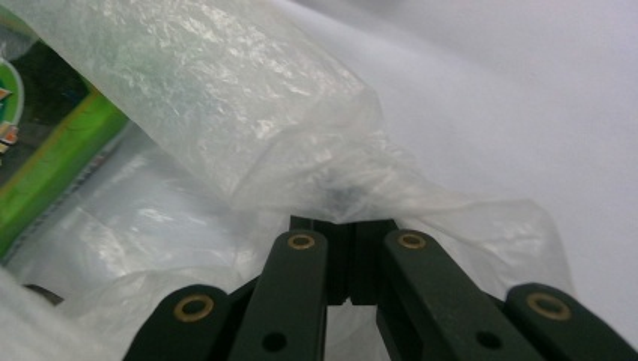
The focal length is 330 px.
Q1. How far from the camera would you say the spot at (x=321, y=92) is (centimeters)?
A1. The spot at (x=321, y=92) sits about 11.4cm away.

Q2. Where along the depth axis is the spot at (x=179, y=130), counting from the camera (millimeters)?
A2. 108mm.

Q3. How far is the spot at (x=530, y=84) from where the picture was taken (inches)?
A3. About 4.9in from the camera.

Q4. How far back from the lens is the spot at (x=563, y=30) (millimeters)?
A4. The depth is 131mm.

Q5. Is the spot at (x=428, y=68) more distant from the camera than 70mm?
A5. yes

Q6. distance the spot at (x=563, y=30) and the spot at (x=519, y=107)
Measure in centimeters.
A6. approx 4.1cm

